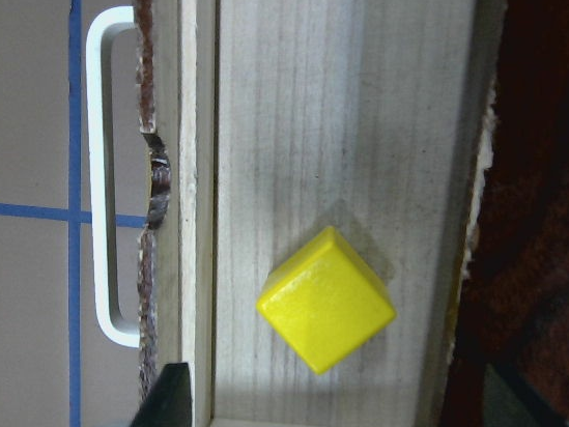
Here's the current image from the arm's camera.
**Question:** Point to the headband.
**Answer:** Can't see any headband.

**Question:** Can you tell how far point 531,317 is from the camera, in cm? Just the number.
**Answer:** 18.5

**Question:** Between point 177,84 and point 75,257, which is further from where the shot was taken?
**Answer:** point 75,257

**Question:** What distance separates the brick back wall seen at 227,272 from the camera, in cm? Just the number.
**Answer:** Not in this picture.

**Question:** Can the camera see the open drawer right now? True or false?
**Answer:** True.

